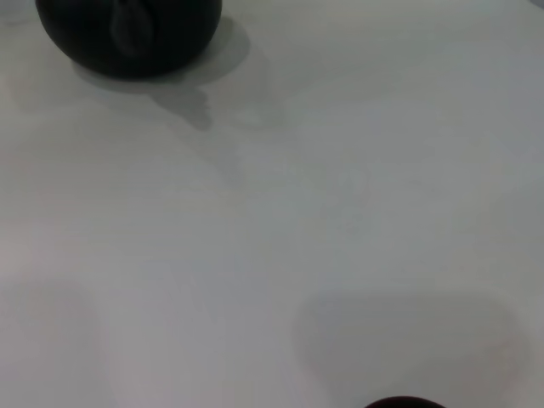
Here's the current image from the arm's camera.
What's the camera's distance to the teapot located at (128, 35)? 0.309 m
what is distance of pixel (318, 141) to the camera 0.317 m
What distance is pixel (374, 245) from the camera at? 0.259 m
